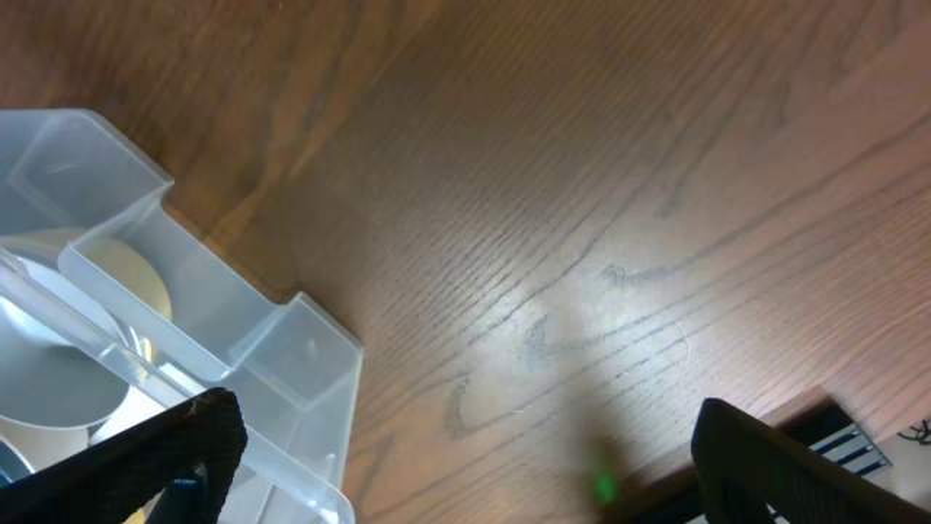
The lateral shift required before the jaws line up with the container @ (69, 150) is 24 cm left.
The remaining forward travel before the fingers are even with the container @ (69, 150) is 21 cm.
